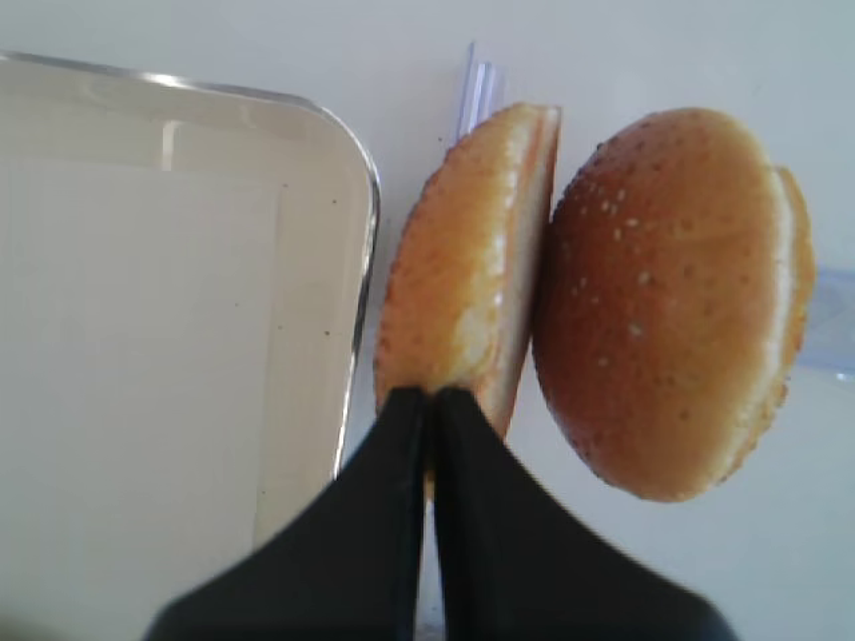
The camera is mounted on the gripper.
What two moves in the plane normal to the approach direction would put the TCP in line with the bun at (x=677, y=277)? A rough figure will do.

right 2 inches, then up 1 inch

